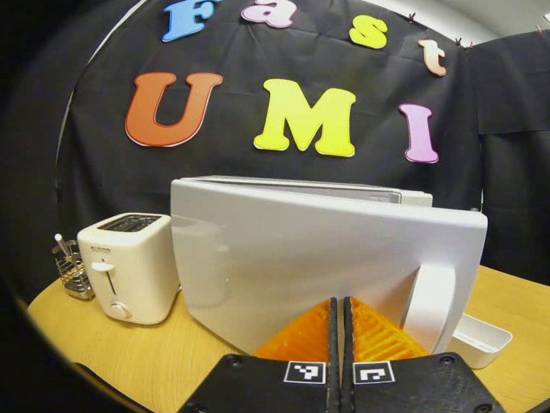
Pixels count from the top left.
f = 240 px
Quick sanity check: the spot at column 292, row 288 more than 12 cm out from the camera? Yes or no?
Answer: Yes
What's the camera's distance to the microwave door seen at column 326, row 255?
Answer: 14.6 cm
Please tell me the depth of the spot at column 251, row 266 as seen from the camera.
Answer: 18.6 cm
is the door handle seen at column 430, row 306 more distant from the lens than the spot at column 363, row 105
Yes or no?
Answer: No
